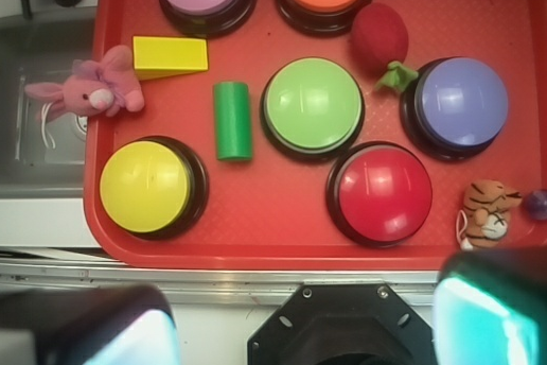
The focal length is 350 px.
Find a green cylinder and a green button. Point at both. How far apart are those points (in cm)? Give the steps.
Green cylinder: at (230, 94), depth ≈ 28.3 cm
Green button: at (313, 100), depth ≈ 27.5 cm
Offset in the image plane ≈ 6.7 cm
Depth offset = 28.3 − 27.5 = 0.8 cm
Straight-line distance = √(offset in the image plane² + depth offset²) = √(6.7² + 0.8²) = 6.7 cm
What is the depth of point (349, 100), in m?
0.276
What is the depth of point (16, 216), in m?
0.303
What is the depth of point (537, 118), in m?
0.322
